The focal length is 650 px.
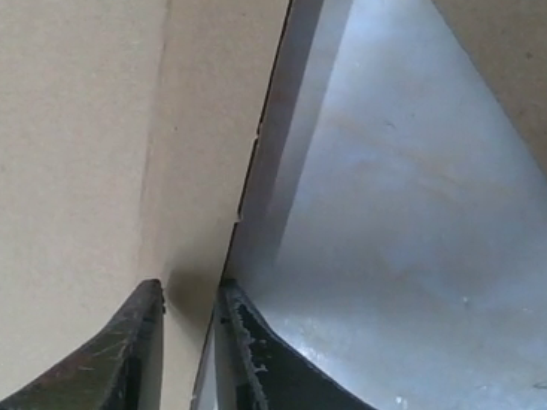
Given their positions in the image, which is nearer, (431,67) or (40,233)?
(431,67)

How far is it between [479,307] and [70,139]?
9.6 cm

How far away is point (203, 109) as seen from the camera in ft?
0.419

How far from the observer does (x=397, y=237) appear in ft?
0.406

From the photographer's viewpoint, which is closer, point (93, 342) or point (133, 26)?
point (93, 342)

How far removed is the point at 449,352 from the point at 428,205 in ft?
0.103

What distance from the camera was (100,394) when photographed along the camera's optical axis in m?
0.080

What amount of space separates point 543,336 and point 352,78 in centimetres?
5.7

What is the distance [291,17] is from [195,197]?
44 mm

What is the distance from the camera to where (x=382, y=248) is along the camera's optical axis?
12.6 cm

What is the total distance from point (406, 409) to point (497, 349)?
27 millimetres

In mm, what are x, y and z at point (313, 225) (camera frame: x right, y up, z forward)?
(8, -4, 131)

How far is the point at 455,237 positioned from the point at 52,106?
0.306 feet

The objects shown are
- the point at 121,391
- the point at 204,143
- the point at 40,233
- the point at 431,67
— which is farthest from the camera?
the point at 40,233

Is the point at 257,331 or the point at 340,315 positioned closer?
the point at 257,331

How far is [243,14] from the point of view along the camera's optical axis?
11.5cm

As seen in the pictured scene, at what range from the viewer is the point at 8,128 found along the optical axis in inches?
6.18

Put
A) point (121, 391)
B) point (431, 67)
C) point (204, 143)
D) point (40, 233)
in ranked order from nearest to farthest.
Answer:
point (121, 391) < point (431, 67) < point (204, 143) < point (40, 233)

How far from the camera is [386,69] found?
111 millimetres

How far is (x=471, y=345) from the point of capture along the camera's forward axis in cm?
12.6

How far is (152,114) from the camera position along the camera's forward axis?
134 mm

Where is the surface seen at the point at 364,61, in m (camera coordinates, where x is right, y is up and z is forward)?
(0.015, 0.024, 0.112)

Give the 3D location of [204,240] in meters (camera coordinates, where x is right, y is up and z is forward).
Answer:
(-0.015, -0.008, 0.141)
